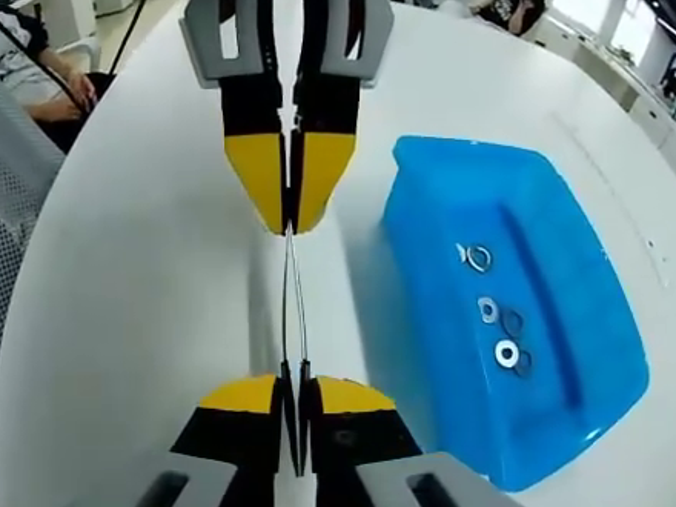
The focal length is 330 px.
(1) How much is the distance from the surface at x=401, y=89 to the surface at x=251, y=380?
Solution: approximately 30.3 centimetres
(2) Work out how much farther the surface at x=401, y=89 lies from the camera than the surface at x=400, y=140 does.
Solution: approximately 14.2 centimetres
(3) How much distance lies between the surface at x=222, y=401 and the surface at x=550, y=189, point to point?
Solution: approximately 21.6 centimetres
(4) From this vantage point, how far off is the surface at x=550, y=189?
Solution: approximately 17.9 centimetres
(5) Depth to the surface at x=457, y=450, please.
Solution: approximately 11.2 centimetres
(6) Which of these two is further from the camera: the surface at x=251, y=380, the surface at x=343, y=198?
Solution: the surface at x=343, y=198
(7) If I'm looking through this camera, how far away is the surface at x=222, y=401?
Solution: approximately 8.3 centimetres
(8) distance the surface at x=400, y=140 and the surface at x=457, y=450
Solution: approximately 14.7 centimetres
